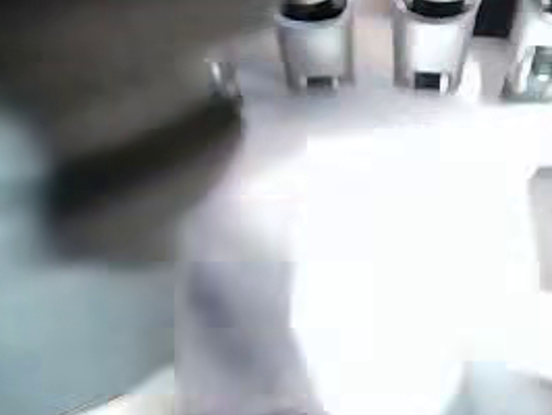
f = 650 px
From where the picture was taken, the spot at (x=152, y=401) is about 7.4 cm away.
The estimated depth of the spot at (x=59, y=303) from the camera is 6.4 cm.
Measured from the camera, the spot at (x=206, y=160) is 6.7 cm away.
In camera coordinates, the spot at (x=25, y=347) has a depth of 6.5 cm.
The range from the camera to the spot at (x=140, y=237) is 6.6 cm.
